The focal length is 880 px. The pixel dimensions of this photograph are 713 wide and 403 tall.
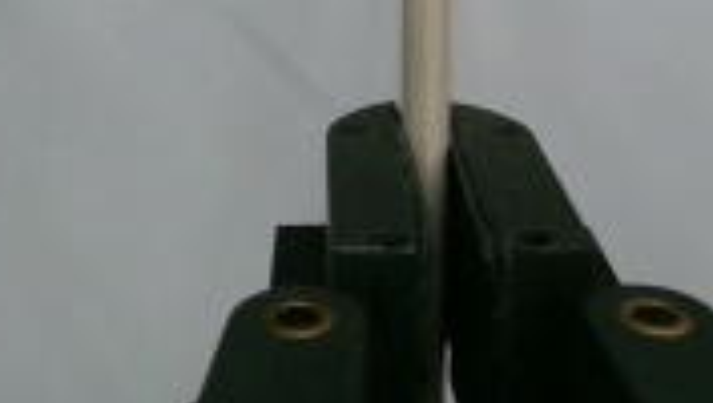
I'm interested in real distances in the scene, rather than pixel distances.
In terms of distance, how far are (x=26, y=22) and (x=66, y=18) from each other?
1.1 centimetres

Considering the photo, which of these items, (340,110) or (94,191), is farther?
(340,110)

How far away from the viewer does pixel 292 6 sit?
0.260 m

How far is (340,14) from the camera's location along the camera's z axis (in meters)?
0.263

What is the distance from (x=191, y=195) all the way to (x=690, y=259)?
0.444 ft

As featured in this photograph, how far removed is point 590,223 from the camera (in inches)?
9.49

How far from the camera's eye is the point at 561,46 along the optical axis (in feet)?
0.910

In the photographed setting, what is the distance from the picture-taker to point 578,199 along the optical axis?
244 mm

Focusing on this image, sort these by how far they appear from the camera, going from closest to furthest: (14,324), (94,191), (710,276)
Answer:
(14,324)
(94,191)
(710,276)

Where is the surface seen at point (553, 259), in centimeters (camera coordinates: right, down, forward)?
(1.8, 0.5, 7.9)

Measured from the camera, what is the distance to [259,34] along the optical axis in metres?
0.251

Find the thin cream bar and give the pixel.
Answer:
(424, 22)

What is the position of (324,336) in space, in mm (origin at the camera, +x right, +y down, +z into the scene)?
(-3, 10, 70)

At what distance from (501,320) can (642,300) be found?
1.2 centimetres

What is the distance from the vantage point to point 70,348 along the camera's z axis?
190 millimetres

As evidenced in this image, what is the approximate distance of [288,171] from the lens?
22.8cm

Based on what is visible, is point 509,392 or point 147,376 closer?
point 509,392

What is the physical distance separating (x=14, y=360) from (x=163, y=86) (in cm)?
8.2
